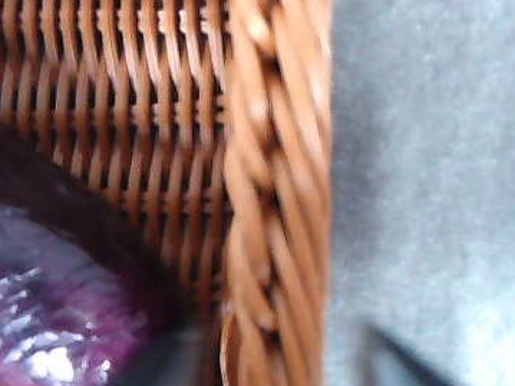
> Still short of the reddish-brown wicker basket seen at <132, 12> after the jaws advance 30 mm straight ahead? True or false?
True.
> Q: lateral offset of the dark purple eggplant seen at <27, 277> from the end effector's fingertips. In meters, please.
For the dark purple eggplant seen at <27, 277>: 0.051 m to the left.
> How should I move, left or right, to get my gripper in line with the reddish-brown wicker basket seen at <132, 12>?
Left!
